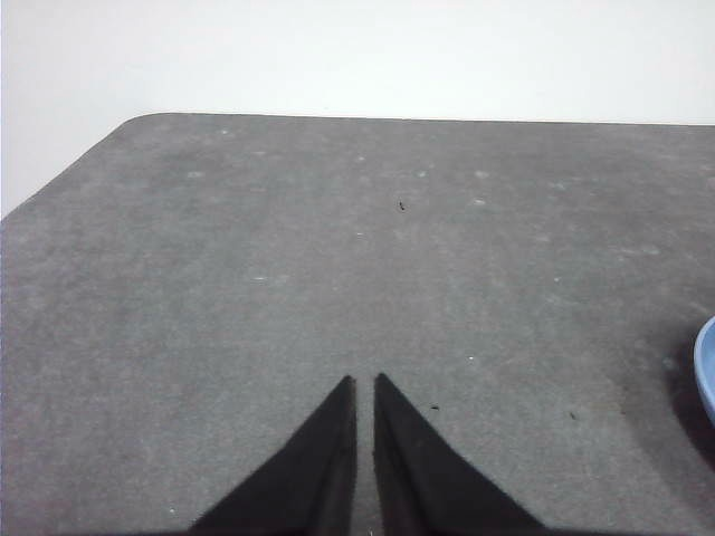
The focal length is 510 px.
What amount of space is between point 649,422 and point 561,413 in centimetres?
4.5

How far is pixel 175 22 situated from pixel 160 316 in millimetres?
467

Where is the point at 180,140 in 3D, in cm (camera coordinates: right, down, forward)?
(-22.4, -15.5, 61.5)

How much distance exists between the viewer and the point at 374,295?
35.8 centimetres

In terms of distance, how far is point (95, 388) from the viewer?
0.912 feet

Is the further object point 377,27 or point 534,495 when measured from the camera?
point 377,27

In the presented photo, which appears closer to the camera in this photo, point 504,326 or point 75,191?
point 504,326

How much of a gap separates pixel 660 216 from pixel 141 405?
465 mm

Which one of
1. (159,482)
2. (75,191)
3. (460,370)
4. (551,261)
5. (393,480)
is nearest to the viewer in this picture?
(393,480)

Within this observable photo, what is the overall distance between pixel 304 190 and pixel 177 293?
0.628 feet

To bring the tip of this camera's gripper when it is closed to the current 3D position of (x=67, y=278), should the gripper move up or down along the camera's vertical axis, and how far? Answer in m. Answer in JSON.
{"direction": "up", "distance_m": 0.022}

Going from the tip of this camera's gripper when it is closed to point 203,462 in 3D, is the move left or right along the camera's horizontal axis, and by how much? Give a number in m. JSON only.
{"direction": "left", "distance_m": 0.077}

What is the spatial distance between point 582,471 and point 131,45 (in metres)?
0.686

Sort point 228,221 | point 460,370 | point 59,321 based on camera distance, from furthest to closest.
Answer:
1. point 228,221
2. point 59,321
3. point 460,370

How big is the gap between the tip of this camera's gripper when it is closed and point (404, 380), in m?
0.171

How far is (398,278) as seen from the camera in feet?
1.238

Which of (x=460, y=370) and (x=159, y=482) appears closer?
(x=159, y=482)

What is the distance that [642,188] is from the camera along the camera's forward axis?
0.533 m

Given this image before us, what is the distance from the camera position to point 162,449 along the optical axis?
0.246 meters

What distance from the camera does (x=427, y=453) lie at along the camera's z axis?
8.5 centimetres

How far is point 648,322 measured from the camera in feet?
1.121

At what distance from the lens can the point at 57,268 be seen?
14.71 inches

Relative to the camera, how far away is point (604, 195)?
514 millimetres

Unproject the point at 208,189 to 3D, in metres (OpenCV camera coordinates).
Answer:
(-0.154, -0.078, 0.497)

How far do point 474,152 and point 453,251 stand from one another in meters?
0.242

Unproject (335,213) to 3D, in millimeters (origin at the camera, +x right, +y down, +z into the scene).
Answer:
(-28, -50, 463)

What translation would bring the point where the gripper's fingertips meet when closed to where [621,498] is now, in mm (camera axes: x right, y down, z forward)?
(115, 75, 108)
